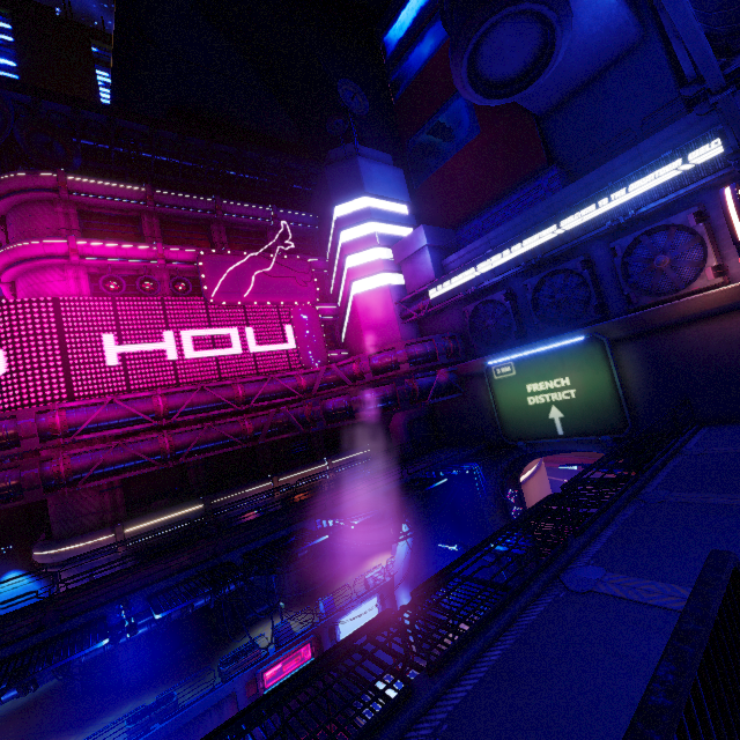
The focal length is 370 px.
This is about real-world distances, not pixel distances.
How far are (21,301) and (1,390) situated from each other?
522 cm

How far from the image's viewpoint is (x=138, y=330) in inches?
969

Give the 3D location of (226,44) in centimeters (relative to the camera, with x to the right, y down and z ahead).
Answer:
(-1902, -4299, 4888)

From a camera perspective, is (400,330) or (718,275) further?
(400,330)

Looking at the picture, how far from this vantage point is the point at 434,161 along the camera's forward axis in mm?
38406

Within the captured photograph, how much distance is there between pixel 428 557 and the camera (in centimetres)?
2738

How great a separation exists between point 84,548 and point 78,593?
850 cm

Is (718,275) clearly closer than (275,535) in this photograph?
No

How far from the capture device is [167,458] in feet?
74.9

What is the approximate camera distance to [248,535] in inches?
684

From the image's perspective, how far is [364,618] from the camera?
24938 millimetres

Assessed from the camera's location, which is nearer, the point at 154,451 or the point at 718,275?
the point at 718,275

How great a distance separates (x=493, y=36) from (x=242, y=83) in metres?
51.0

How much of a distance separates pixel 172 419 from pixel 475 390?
20.4 metres

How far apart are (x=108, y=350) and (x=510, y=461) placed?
28.5m

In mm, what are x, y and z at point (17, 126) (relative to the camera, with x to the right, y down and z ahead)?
(-22763, -15736, 23922)

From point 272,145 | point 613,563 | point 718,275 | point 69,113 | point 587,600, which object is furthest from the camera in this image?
point 272,145

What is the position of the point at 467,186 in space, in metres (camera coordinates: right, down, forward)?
(9.37, -17.58, 35.50)

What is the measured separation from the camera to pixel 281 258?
106 ft

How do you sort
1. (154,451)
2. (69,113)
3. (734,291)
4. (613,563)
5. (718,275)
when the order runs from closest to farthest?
1. (613,563)
2. (734,291)
3. (718,275)
4. (154,451)
5. (69,113)

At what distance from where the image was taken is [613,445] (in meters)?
20.1

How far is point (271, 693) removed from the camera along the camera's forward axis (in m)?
4.36

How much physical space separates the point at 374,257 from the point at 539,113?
17.2 metres
